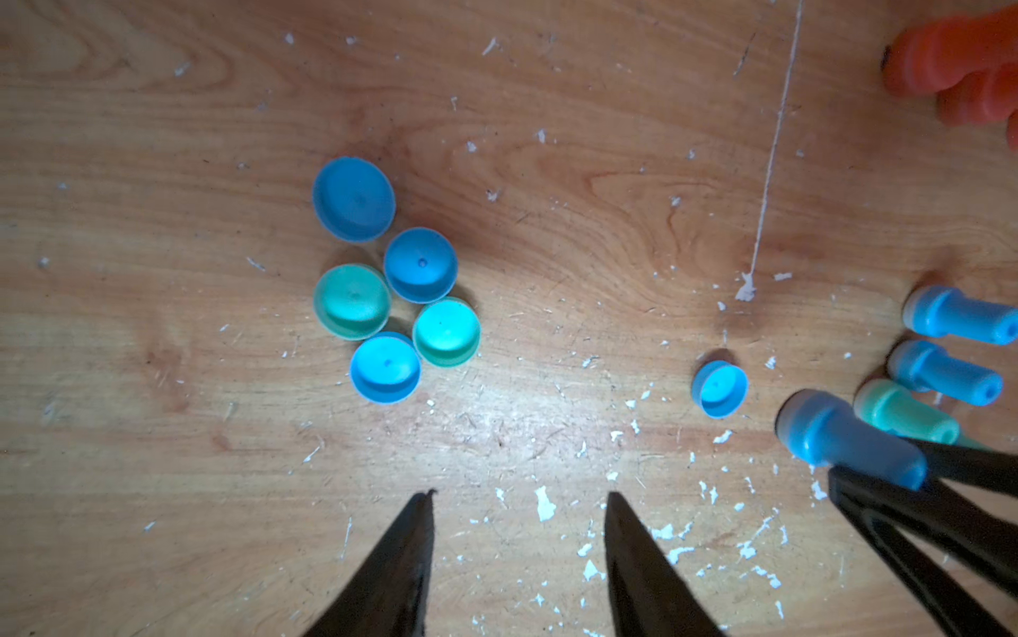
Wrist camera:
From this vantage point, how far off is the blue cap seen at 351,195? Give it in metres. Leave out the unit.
0.124
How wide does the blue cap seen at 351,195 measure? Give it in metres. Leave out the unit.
0.027
